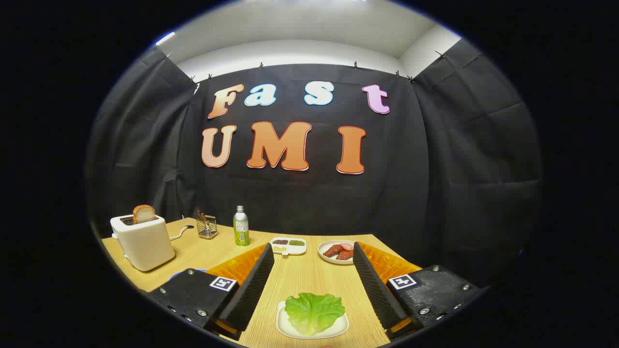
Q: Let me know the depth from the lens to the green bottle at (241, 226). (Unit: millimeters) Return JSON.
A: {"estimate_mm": 563}
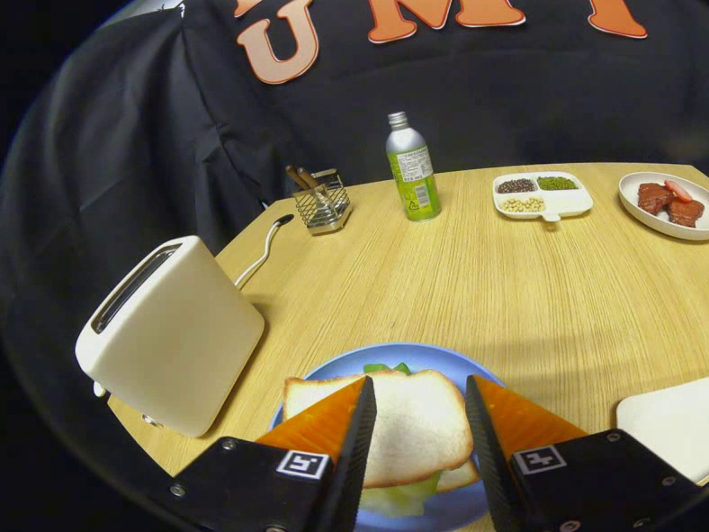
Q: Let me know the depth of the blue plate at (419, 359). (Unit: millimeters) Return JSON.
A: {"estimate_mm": 231}
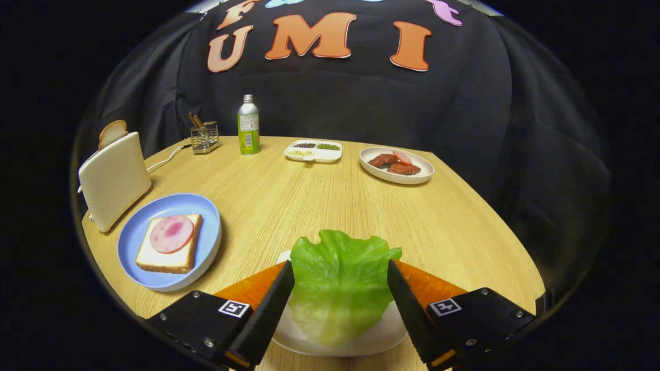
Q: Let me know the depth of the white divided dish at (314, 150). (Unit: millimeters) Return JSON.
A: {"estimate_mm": 535}
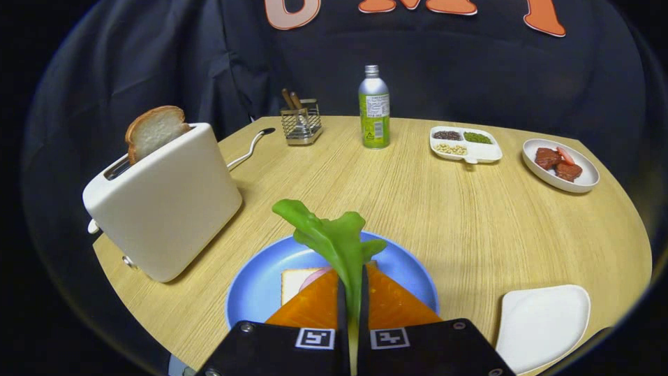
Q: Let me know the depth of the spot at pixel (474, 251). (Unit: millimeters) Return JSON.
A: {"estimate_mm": 232}
